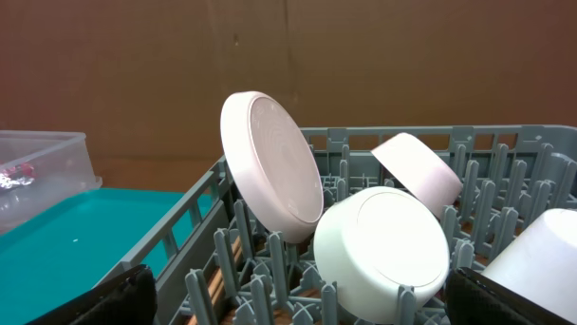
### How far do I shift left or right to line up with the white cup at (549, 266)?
Right 15.5 centimetres.

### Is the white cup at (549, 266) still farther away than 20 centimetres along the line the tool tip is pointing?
No.

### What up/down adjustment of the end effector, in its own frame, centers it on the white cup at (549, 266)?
Down 6.3 centimetres.

